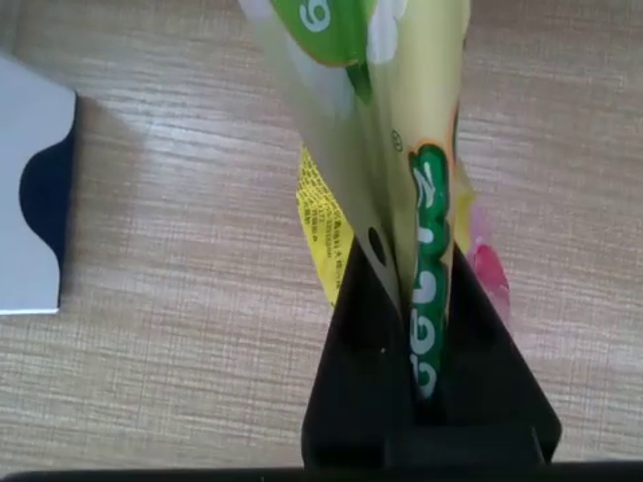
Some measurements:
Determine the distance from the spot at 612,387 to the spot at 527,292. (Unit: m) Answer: 0.062 metres
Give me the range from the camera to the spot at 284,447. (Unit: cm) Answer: 21.2 centimetres
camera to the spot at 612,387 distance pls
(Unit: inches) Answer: 7.8 inches
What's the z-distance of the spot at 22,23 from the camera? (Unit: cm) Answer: 22.9 centimetres
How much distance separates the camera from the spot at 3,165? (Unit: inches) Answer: 7.2 inches
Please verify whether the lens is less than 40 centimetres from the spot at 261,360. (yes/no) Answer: yes
